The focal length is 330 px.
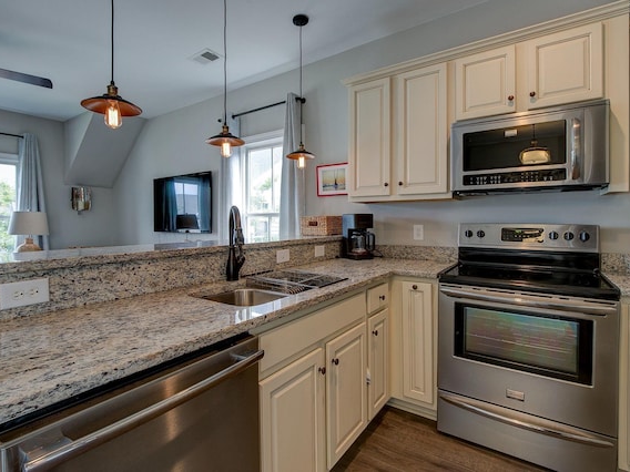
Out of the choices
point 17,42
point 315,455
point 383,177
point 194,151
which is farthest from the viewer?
point 194,151

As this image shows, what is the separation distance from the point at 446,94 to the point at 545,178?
815mm

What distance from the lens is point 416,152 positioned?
2351mm

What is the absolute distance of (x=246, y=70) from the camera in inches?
138

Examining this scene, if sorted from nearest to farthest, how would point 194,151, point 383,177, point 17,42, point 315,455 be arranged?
1. point 315,455
2. point 383,177
3. point 17,42
4. point 194,151

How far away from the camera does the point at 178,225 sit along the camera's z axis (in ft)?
15.0

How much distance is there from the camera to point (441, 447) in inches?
75.0

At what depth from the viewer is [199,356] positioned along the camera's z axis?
38.4 inches

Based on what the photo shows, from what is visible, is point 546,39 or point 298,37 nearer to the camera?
point 546,39

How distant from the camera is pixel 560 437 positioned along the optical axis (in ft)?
5.42

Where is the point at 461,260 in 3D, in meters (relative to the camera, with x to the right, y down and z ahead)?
(1.03, 0.17, 2.37)

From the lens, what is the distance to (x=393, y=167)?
2469 millimetres

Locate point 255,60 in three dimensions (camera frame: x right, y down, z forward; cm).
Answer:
(-59, -175, 330)

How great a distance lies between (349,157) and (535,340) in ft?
5.60

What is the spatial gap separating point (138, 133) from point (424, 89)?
455 centimetres

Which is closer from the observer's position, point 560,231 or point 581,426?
point 581,426

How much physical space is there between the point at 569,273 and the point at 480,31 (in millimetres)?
1784

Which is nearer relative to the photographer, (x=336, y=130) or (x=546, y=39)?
(x=546, y=39)

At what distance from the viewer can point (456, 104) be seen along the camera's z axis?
2.18 meters

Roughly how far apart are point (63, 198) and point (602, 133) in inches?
254

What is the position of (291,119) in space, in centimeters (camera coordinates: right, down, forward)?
(-23, -114, 322)

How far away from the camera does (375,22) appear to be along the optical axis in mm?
2684

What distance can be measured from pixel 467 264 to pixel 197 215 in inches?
131
